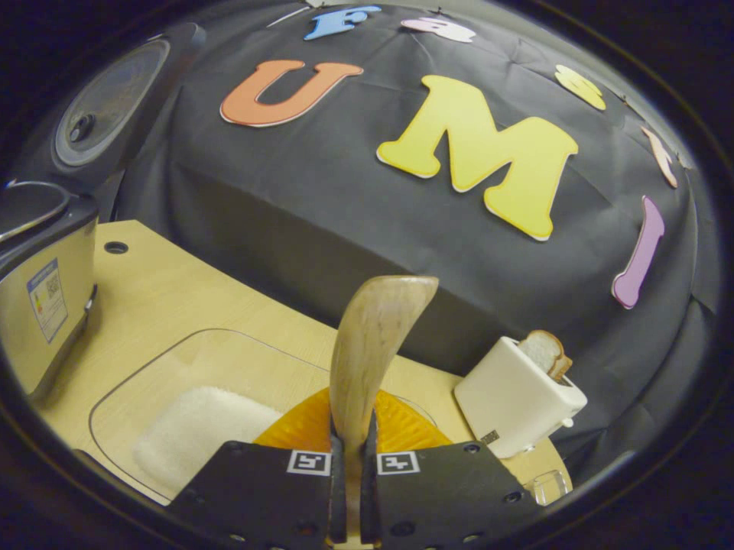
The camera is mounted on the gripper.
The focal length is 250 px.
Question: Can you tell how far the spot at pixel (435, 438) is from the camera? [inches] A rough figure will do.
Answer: roughly 3 inches

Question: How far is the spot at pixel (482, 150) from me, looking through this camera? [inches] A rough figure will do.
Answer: roughly 15 inches

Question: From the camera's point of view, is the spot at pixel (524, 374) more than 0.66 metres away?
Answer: no

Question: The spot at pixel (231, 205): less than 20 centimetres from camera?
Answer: no

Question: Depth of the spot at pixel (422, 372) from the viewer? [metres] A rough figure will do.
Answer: roughly 0.42 metres

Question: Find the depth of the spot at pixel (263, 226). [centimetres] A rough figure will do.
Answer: roughly 46 centimetres

